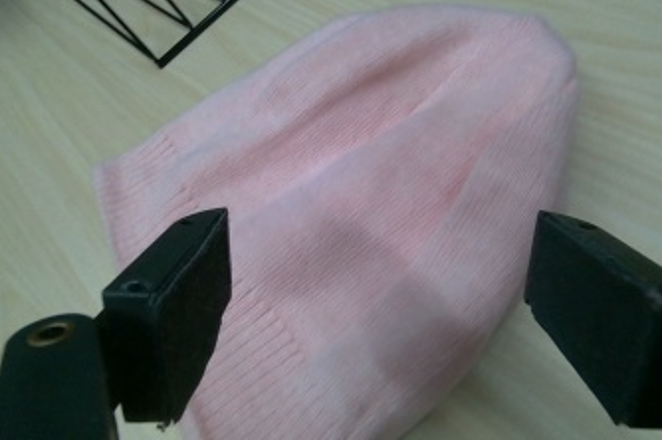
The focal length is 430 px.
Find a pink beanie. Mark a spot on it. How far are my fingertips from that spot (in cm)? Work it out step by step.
Where the fingertips would meet: pixel (370, 227), depth ~ 11.2 cm
Pink beanie: pixel (375, 153), depth ~ 17.3 cm
Ahead = object depth - fingertip depth = 17.3 - 11.2 = 6.1 cm
Right of the fingertips ~ 0.7 cm
Down from the fingertips ~ -2.6 cm
Distance = sqrt(ahead**2 + right**2 + down**2) = sqrt(6.1**2 + 0.7**2 + (-2.6)**2) = 6.7 cm
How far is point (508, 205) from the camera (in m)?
0.143
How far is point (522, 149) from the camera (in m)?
0.149
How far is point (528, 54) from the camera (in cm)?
17.1
